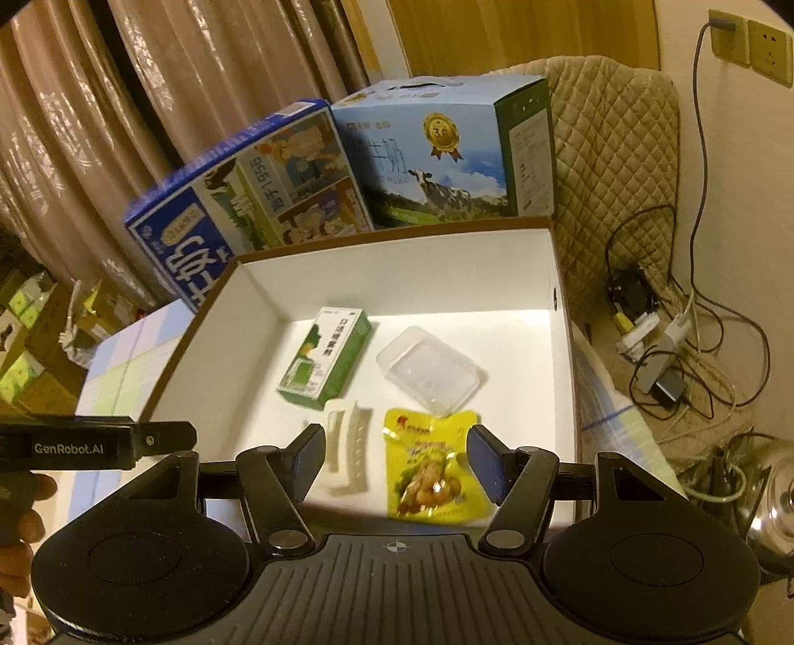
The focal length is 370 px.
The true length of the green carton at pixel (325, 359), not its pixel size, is 12cm.
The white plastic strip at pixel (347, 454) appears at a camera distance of 32cm.
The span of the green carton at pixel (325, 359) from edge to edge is 6cm.
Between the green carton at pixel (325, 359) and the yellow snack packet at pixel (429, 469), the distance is 16cm.
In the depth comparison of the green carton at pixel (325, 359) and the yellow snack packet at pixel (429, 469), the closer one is the yellow snack packet.
